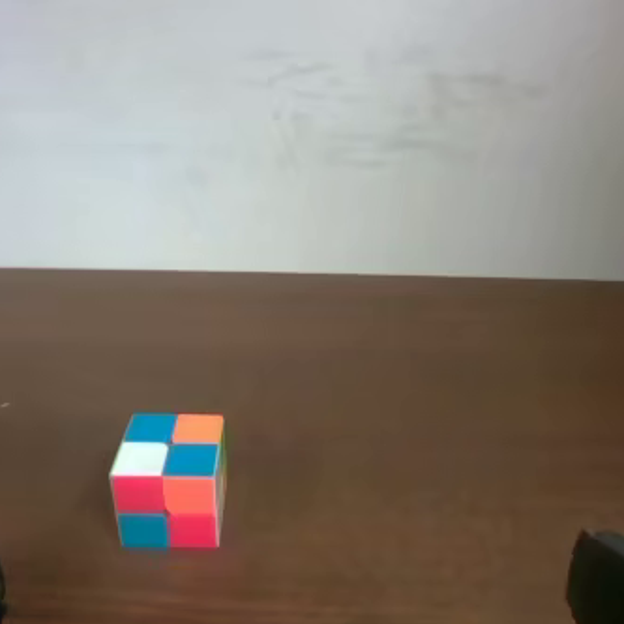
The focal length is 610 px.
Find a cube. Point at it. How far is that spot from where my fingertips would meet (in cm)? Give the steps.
Where the fingertips would meet: pixel (291, 558), depth ~ 9.5 cm
Cube: pixel (171, 460), depth ~ 29.6 cm
Forward = object depth - fingertip depth = 29.6 - 9.5 = 20.1 cm
Right of the fingertips ~ -5.9 cm
Down from the fingertips ~ 2.6 cm
Straight-line distance = sqrt(forward**2 + right**2 + down**2) = sqrt(20.1**2 + (-5.9)**2 + 2.6**2) = 21.1 cm
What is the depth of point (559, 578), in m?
0.301
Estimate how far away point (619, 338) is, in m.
0.519
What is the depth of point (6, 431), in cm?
39.1
